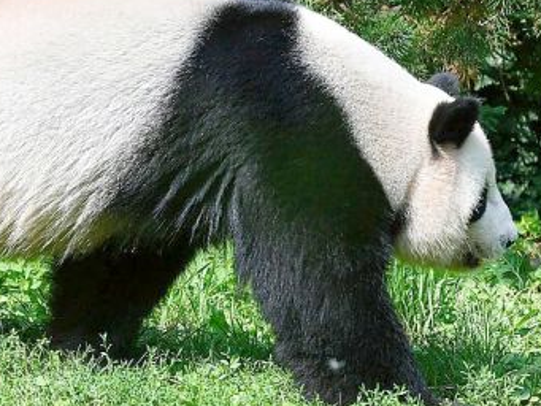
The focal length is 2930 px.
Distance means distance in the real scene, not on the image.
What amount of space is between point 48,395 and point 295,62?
1440 mm

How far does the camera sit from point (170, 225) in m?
10.6

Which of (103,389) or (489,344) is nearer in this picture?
(103,389)

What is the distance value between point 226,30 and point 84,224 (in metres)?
0.94

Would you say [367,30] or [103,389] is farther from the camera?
[367,30]

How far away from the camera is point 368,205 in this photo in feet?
33.2

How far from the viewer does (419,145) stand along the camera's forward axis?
34.3 ft

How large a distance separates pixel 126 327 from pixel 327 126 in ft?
6.25

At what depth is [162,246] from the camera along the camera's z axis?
11.1 meters

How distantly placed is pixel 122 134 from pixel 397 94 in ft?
3.27

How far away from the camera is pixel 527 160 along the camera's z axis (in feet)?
61.8

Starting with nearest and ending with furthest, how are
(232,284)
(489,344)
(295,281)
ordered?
(295,281) → (489,344) → (232,284)

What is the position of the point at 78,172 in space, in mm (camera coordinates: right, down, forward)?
(-689, -111, 10516)

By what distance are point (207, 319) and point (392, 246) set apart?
284 centimetres

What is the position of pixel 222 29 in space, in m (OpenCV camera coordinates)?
(-0.17, -0.62, 10.40)

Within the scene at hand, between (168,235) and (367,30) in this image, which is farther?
(367,30)

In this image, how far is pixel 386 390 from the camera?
33.0 feet

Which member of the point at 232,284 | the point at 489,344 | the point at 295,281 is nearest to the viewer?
the point at 295,281

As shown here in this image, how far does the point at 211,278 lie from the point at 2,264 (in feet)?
4.58

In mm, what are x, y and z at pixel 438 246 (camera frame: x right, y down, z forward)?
(605, 157, 10636)

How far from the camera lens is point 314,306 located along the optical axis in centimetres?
995

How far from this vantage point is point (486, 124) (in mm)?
17461

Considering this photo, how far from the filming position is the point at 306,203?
9.99m
